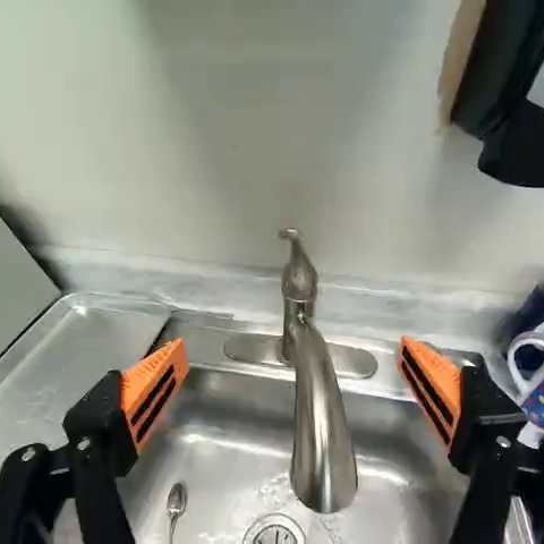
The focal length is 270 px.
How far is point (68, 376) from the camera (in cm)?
44.1
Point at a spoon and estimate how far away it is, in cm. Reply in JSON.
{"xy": [178, 493], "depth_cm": 49.0}
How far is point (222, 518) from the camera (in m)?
0.475
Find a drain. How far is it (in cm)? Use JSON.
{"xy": [275, 527], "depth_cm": 46.9}
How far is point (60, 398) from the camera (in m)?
0.415
